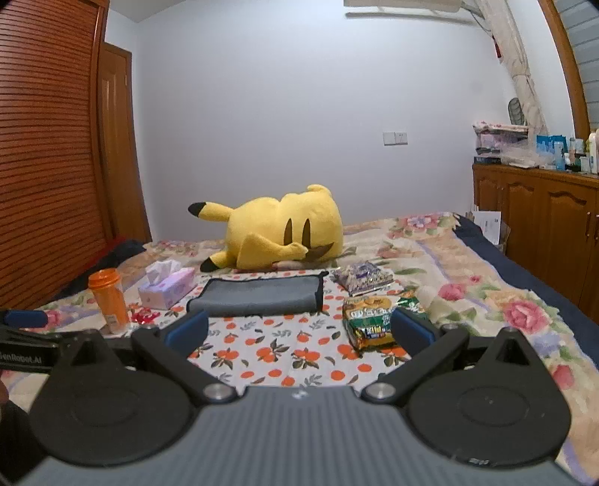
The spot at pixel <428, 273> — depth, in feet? roughly 2.3 feet
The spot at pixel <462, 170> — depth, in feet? roughly 5.7 feet
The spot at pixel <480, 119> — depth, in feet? roughly 5.2 feet
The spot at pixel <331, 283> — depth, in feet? roughly 2.2 feet
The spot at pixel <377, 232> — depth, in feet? roughly 3.6 feet
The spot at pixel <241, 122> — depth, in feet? roughly 6.0 feet
